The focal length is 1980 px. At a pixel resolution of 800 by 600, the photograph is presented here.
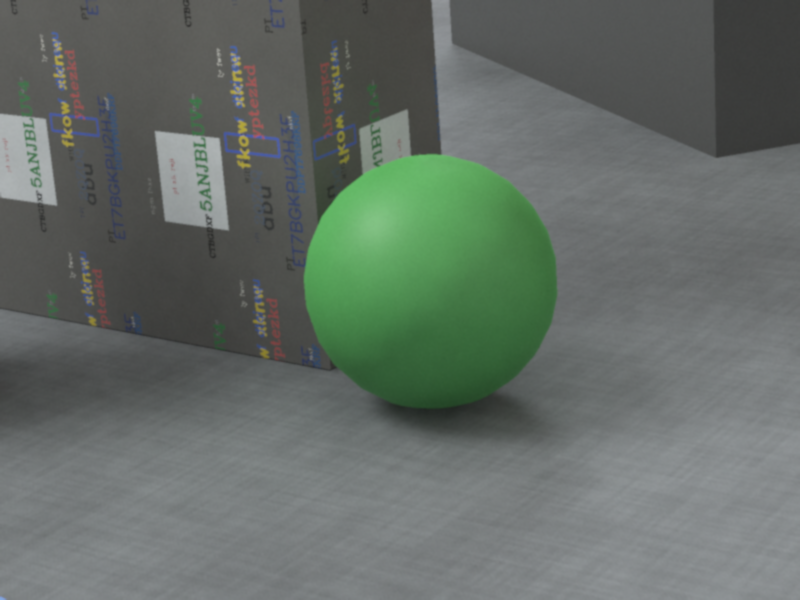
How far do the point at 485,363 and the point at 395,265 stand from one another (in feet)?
0.114

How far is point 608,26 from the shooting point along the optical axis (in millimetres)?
806

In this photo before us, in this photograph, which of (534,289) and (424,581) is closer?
(424,581)

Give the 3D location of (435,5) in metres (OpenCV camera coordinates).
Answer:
(0.019, -0.160, 1.070)

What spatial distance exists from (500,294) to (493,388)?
0.101 feet

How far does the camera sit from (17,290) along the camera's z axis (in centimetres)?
62.2

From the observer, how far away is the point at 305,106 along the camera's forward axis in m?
0.532

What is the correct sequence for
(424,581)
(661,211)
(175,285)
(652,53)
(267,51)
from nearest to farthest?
(424,581)
(267,51)
(175,285)
(661,211)
(652,53)

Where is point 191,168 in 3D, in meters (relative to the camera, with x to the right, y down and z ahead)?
(-0.059, -0.037, 0.563)

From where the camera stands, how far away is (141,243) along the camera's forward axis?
58.4cm

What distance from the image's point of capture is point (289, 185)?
0.544 meters

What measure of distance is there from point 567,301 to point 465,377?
10.7 centimetres

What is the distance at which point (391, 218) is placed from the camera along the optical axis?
493 millimetres

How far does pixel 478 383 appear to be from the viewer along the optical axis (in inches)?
19.84

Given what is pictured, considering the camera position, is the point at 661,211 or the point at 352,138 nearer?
the point at 352,138

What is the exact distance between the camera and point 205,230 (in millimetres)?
567

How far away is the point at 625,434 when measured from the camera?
501 millimetres

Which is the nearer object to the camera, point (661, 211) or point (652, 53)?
point (661, 211)

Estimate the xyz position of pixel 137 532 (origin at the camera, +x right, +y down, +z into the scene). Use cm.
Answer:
(-6.2, 5.5, 46.6)

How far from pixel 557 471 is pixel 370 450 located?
0.165 feet

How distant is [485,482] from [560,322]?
0.113 meters

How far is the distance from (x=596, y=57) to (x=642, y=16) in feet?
0.160

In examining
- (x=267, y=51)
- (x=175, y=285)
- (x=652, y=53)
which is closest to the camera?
(x=267, y=51)
